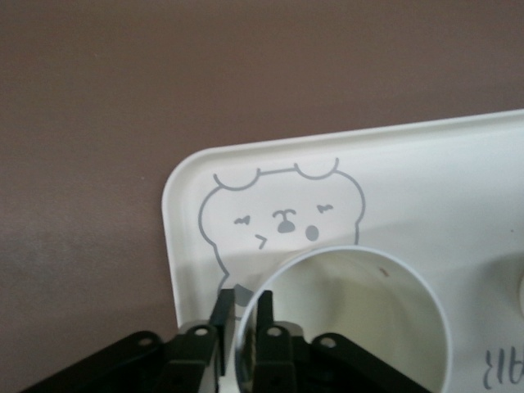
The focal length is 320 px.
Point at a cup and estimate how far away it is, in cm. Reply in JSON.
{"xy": [357, 292], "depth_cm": 18.4}
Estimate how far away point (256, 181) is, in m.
0.194
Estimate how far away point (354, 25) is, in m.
0.208
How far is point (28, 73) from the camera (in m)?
0.192
